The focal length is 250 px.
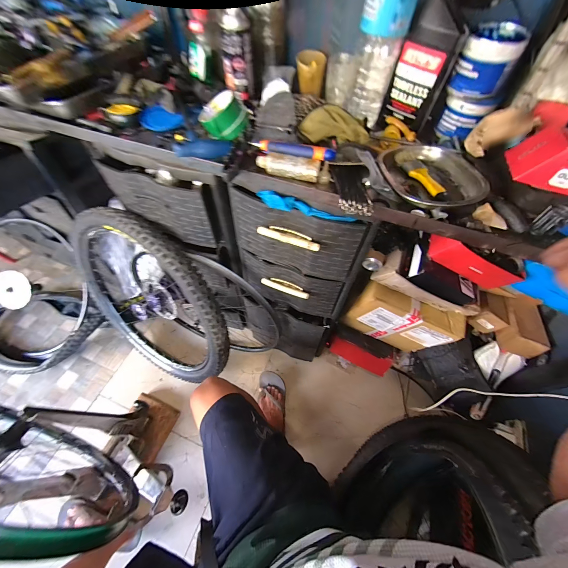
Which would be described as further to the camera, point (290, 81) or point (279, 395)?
point (279, 395)

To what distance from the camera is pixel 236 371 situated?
112.9 centimetres

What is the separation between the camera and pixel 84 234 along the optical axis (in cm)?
83.6

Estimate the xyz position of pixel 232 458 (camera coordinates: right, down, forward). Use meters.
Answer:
(-0.107, 0.359, 0.518)

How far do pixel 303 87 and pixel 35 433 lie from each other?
3.867 feet

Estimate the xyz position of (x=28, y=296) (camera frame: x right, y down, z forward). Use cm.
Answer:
(-107.0, 5.4, 105.7)

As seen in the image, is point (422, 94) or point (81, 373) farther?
point (81, 373)

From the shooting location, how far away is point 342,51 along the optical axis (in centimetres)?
59.6

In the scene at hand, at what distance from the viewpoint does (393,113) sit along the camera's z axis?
0.578 m

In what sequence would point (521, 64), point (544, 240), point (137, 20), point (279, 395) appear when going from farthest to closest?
1. point (279, 395)
2. point (137, 20)
3. point (521, 64)
4. point (544, 240)

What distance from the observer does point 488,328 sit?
781 millimetres

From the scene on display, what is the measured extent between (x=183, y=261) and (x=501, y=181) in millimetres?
713

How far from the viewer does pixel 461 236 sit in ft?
1.367

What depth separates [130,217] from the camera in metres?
0.683

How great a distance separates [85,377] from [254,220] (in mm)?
1079

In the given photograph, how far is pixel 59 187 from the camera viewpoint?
83.4cm

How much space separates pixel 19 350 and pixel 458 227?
1.674 m

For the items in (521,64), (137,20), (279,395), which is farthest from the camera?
(279,395)

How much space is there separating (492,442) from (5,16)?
5.124 feet

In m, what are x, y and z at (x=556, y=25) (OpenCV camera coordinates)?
(0.469, -0.445, 0.434)

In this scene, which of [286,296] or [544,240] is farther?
[286,296]

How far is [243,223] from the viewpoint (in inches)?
24.00

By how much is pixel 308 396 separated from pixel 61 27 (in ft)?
4.444
